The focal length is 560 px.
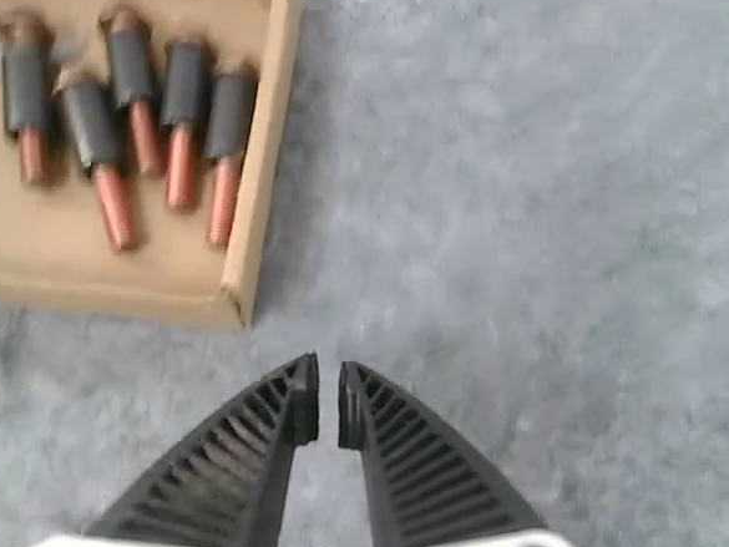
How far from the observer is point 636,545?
0.588ft

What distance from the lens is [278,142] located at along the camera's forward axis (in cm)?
21.9

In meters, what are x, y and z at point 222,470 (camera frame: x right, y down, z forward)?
(-0.024, 0.033, 0.095)

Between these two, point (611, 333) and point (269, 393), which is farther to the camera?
point (611, 333)

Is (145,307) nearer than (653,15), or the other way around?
(145,307)

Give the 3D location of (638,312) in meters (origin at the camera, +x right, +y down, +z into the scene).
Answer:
(0.100, 0.014, 0.208)

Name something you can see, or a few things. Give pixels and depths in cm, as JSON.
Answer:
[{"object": "sleeved bolts", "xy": [123, 107], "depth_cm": 23.1}]

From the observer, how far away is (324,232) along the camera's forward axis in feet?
0.713

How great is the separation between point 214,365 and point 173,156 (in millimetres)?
83

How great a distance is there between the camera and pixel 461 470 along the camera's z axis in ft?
0.311

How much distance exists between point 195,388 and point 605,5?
245 mm

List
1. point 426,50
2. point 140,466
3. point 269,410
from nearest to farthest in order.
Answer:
point 269,410 < point 140,466 < point 426,50

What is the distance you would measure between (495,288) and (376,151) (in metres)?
0.074

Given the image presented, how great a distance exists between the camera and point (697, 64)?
252mm

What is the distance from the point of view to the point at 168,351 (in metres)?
0.199

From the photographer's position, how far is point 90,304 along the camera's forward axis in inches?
7.69

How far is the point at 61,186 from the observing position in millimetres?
224

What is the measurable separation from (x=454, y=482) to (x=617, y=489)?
4.70 inches
